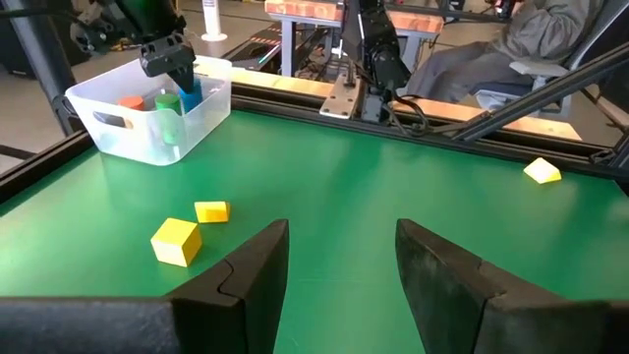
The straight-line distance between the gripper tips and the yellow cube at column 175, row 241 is 21.4 centimetres.
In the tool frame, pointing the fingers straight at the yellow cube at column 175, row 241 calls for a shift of 13.3 centimetres left and 8.8 centimetres down.
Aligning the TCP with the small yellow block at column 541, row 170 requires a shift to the right.
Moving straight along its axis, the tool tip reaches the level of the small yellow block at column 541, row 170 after 31.5 centimetres.
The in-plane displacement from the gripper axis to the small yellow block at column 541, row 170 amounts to 29.6 centimetres right and 8.0 centimetres down.
